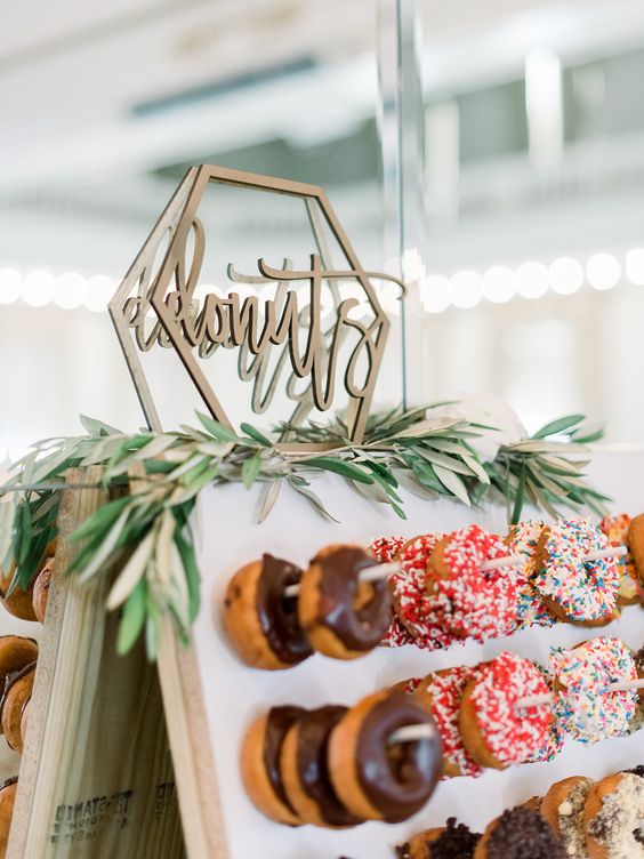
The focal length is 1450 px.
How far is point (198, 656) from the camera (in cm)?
86.6
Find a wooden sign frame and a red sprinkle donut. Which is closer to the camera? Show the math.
Wooden sign frame: pixel (273, 331), depth ≈ 104.5 cm
Red sprinkle donut: pixel (501, 713), depth ≈ 91.7 cm
Comparison: 91.7 < 104.5
Closer: red sprinkle donut
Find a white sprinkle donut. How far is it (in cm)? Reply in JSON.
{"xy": [576, 573], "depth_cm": 102.7}
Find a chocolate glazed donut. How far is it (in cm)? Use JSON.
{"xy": [384, 760], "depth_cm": 82.7}
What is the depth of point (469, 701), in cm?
93.0
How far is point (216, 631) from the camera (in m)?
0.88
